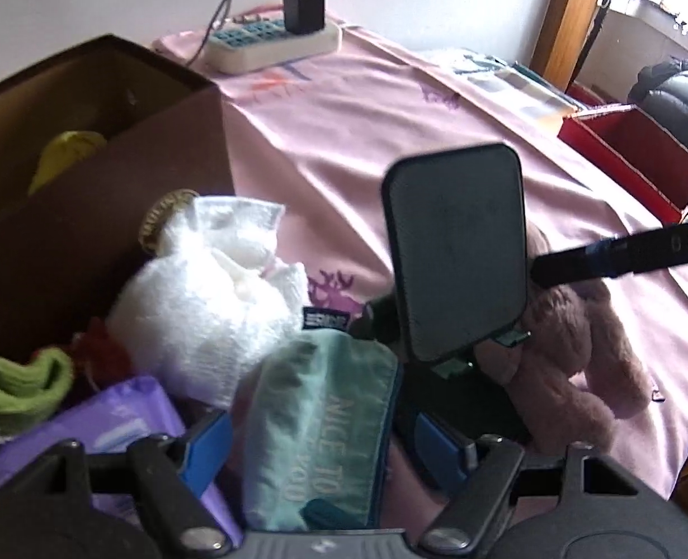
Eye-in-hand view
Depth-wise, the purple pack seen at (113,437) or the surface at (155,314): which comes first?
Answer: The purple pack seen at (113,437)
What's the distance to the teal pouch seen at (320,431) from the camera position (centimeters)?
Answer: Approximately 17.5 cm
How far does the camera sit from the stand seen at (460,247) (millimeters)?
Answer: Approximately 156 mm
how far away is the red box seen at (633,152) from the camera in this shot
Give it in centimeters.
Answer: Approximately 56.5 cm
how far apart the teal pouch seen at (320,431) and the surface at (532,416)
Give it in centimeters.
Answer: Approximately 10.8 cm
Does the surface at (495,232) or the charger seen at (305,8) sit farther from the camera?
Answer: The charger seen at (305,8)
